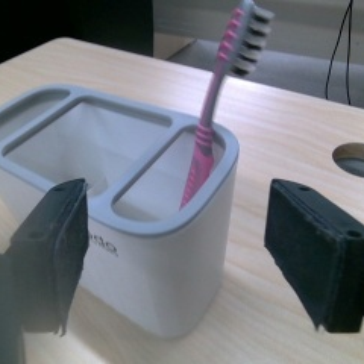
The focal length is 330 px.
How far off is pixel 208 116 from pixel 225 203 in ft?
0.14

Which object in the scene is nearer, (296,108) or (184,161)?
(184,161)

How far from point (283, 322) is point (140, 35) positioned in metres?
1.35

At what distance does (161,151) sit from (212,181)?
1.33 inches

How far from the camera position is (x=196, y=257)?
0.15 m

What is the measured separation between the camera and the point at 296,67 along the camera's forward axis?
1837 mm

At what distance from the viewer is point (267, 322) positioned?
21.0 centimetres

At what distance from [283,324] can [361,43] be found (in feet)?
4.46

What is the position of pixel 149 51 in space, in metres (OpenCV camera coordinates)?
(-0.141, -0.560, 1.395)

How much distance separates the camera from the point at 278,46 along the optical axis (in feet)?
4.75

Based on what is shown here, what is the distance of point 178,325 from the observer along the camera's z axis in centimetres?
18.8

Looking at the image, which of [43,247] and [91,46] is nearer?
[43,247]

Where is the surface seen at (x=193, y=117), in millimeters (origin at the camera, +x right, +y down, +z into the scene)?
(5, -33, 173)

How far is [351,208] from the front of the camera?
0.28 metres

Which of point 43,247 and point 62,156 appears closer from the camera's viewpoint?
point 43,247

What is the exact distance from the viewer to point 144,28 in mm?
1313

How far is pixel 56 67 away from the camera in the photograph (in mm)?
516
